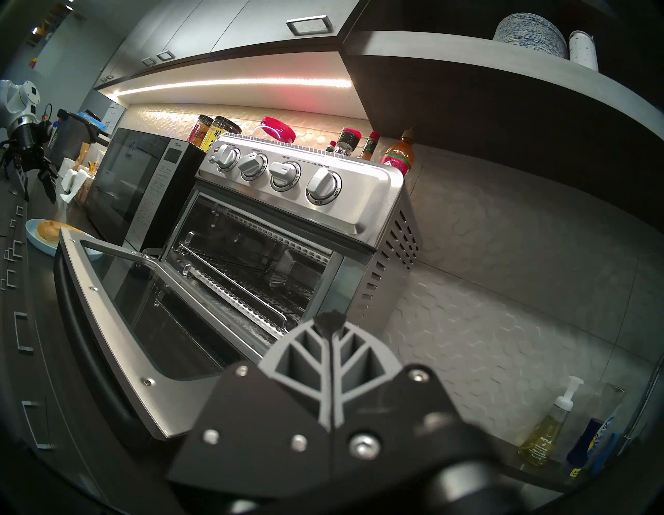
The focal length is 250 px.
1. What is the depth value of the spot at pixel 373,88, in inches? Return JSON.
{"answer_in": 22}
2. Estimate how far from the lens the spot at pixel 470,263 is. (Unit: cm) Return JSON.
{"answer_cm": 58}
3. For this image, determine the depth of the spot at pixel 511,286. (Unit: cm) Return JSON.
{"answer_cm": 54}
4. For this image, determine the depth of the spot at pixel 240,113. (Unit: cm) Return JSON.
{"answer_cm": 107}
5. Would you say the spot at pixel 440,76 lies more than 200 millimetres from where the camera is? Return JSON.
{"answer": true}
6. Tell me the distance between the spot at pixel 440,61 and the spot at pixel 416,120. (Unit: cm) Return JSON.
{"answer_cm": 20}
